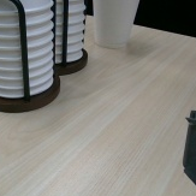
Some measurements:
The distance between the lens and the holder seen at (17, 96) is two hundred eighty-two millimetres.
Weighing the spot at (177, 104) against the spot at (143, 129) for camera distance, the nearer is the spot at (143, 129).
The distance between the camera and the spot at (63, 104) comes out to three hundred eleven millimetres.
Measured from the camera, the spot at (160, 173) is two hundred thirty-three millimetres away.
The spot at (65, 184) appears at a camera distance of two hundred twelve millimetres.
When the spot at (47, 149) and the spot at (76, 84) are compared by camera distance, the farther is the spot at (76, 84).
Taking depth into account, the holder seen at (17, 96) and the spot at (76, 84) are ninety-four millimetres apart.
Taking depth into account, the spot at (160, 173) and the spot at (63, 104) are one hundred thirty-seven millimetres apart.
